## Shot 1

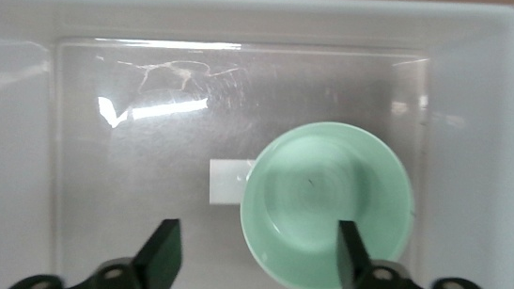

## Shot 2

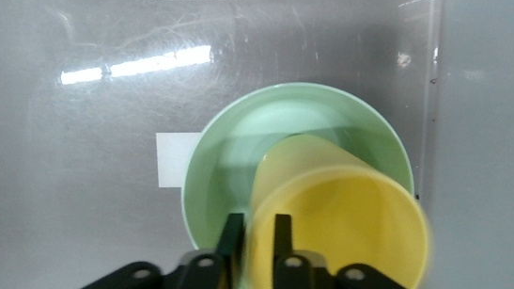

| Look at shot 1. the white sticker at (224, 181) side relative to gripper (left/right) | Left |
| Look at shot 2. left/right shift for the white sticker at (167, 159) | Left by 6.0 cm |
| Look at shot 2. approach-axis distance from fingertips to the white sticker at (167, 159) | 6.4 cm |
